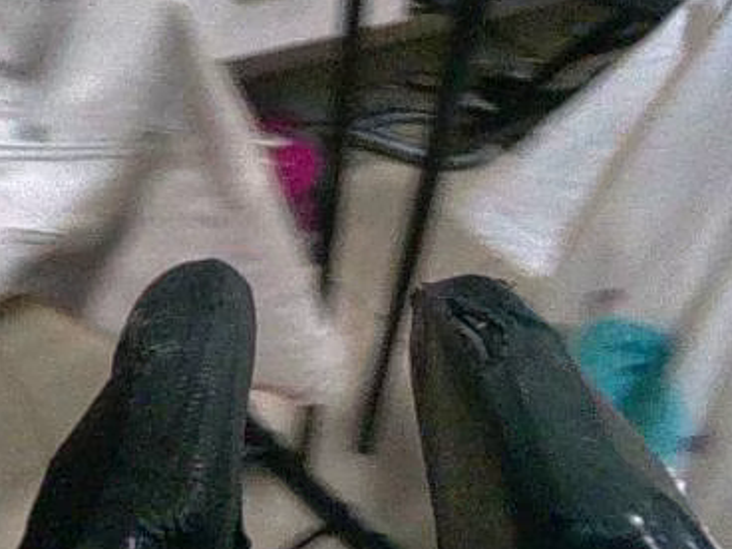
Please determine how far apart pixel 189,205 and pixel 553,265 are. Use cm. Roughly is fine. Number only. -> 22
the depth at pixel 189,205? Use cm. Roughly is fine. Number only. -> 50
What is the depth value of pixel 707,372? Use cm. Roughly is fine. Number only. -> 41
